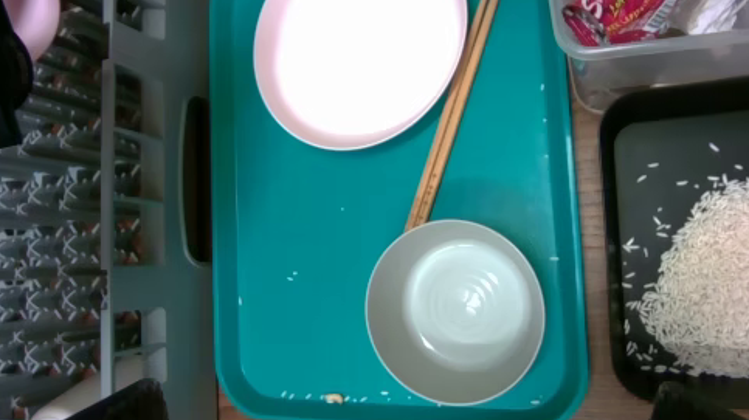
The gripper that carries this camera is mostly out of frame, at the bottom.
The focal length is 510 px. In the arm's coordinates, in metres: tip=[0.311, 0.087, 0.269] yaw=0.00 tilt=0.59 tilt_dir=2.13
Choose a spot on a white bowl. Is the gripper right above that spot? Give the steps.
White bowl: at (453, 293)
Spot straight below the gripper: (534, 299)
Gap right in the image ~ -0.060 m
Gap up in the image ~ 0.000 m
Image right, in the arm's axes = (cos(yaw), sin(yaw)) = (cos(0.00), sin(0.00)) = (1.000, 0.000)
Image up, in the arm's axes = (-sin(yaw), cos(yaw)) = (0.000, 1.000)
Move = gap right * image right + gap up * image up = -0.060 * (1.000, 0.000) + 0.000 * (0.000, 1.000) = (-0.060, 0.000) m
New position = tip + move = (0.311, 0.087) + (-0.060, 0.000) = (0.251, 0.087) m
Length of the move = sqrt((-0.060)**2 + 0.000**2) = 0.060 m
Lined up (within 0.02 m)? 0.060 >= 0.02, so no
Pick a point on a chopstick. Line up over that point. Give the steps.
Chopstick: at (464, 78)
Spot straight below the gripper: (534, 299)
Gap right in the image ~ -0.052 m
Gap up in the image ~ 0.161 m
Image right, in the arm's axes = (cos(yaw), sin(yaw)) = (cos(0.00), sin(0.00)) = (1.000, 0.000)
Image up, in the arm's axes = (-sin(yaw), cos(yaw)) = (0.000, 1.000)
Move = gap right * image right + gap up * image up = -0.052 * (1.000, 0.000) + 0.161 * (0.000, 1.000) = (-0.052, 0.161) m
New position = tip + move = (0.311, 0.087) + (-0.052, 0.161) = (0.259, 0.248) m
Length of the move = sqrt((-0.052)**2 + 0.161**2) = 0.169 m
Lined up before the move (within 0.02 m)? 0.169 >= 0.02, so no
